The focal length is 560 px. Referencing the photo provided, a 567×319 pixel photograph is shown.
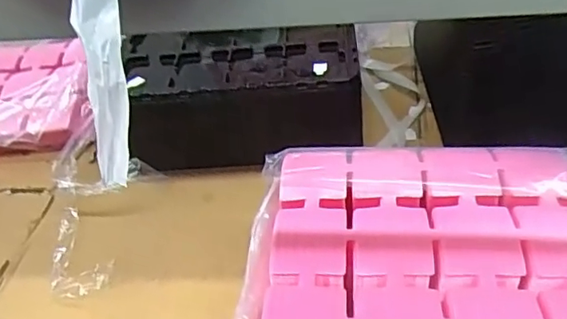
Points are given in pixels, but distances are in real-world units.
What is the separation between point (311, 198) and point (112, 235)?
0.967 feet

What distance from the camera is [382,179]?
0.620 meters

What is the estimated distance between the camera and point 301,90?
740 mm

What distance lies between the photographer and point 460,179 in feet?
1.994

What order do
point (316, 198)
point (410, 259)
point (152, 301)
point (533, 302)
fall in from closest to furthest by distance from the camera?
1. point (533, 302)
2. point (410, 259)
3. point (316, 198)
4. point (152, 301)

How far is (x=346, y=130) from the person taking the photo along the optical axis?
77.7 centimetres

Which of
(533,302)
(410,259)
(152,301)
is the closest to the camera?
(533,302)

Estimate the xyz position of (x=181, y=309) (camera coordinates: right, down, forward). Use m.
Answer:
(-0.125, 0.184, 0.690)

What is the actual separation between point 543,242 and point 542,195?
0.069m

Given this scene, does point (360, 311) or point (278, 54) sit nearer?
point (360, 311)

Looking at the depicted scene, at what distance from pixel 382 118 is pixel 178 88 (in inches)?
12.66

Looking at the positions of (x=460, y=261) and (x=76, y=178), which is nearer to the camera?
(x=460, y=261)

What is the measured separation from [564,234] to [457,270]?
11.1 cm

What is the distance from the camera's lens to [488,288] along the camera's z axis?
506 millimetres

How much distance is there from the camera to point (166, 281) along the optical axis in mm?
714

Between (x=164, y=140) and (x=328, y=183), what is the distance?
0.273 meters

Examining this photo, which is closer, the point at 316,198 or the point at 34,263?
the point at 316,198

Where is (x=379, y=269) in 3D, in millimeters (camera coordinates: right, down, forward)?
(91, 104, 534)

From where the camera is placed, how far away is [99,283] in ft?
2.307

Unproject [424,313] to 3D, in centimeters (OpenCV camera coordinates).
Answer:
(12.2, 13.4, 48.8)

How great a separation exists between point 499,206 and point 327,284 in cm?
19.9

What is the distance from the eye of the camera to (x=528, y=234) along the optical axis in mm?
542

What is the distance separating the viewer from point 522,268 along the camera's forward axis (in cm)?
51.9
